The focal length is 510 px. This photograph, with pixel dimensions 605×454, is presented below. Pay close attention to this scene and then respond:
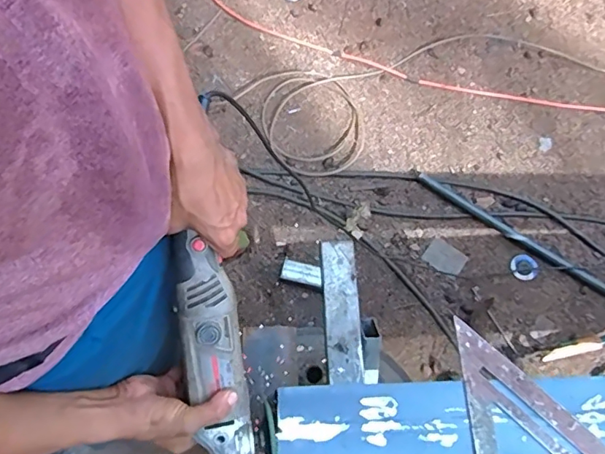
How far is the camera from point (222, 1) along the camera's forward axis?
5.713ft

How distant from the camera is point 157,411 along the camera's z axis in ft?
1.692

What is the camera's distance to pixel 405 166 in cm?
152.6

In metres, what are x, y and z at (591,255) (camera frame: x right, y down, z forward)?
(0.817, 0.081, 1.435)

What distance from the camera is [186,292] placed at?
1.727 ft

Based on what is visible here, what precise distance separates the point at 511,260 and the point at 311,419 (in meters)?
1.018

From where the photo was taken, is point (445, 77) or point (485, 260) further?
point (445, 77)

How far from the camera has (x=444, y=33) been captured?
1711 mm

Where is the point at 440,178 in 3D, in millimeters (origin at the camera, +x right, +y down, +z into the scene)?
(408, -144, 1498)

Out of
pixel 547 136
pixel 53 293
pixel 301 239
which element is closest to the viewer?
pixel 53 293

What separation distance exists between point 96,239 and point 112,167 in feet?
0.212

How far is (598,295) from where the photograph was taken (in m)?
1.401

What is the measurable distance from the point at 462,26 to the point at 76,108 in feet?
5.689

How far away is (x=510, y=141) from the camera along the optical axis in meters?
1.575

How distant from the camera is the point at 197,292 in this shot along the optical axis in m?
0.527

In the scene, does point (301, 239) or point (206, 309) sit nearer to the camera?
point (206, 309)

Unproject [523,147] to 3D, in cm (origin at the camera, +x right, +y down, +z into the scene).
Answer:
(68.8, -24.9, 157.2)

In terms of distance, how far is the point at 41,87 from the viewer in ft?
0.788

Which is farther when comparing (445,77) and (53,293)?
(445,77)

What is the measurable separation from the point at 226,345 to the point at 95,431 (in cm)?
14.4

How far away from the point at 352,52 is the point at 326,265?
3.332 feet

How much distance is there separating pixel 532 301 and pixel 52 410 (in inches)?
50.37

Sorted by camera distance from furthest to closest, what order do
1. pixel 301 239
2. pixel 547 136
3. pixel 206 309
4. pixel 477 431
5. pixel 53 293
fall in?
pixel 547 136, pixel 301 239, pixel 477 431, pixel 206 309, pixel 53 293
